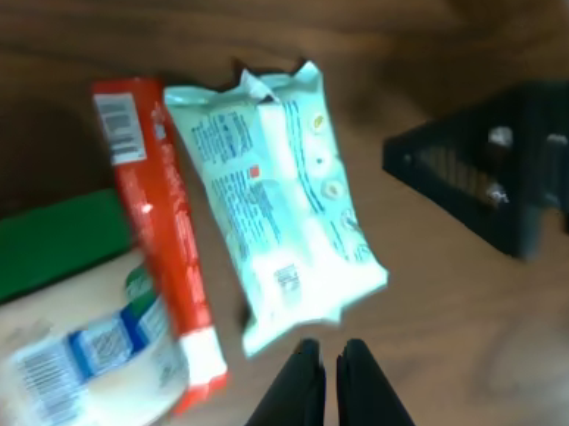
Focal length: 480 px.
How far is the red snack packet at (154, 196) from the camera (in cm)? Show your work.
Physical size ≈ 15.2 cm
Endpoints: (124, 79), (207, 396)
Size in the image = √((207 - 124)² + (396 - 79)²) = 328 px
Depth = focal length · physical size / size in the image = 480 · 15.2 / 328 = 22.2 cm
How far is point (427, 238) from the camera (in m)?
0.29
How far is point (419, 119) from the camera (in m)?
0.30
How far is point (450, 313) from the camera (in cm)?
29.5
